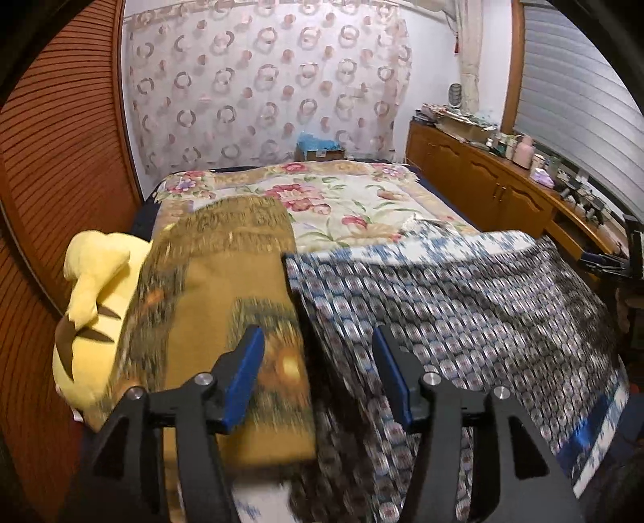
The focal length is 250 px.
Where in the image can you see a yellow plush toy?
(97, 306)

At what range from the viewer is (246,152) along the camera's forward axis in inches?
69.14

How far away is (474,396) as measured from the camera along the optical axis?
0.07 m

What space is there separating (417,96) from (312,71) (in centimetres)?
97.9

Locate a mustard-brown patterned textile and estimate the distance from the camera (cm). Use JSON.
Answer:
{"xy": [226, 290], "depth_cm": 19.8}

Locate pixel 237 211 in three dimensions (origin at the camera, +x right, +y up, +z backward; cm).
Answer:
(-9.9, 6.8, -28.3)

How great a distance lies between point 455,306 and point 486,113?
215.2cm

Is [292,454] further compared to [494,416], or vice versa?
[292,454]

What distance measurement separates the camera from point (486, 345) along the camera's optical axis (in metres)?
0.22

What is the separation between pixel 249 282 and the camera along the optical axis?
208mm

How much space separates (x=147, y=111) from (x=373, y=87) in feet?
5.91

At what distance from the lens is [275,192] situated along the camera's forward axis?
106.5 cm

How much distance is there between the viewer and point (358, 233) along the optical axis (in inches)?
32.62

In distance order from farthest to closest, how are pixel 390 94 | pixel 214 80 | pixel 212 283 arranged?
pixel 390 94, pixel 214 80, pixel 212 283

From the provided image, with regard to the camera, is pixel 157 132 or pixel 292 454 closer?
pixel 292 454

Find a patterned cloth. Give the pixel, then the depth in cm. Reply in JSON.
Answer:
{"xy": [463, 318], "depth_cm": 24.7}

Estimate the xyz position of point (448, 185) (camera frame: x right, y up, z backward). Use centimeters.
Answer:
(100.6, 63.7, -165.8)

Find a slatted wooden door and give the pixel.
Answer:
(52, 173)

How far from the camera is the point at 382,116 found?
1.78m

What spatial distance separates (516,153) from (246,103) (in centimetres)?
198.8

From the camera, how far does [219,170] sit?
1.20 metres
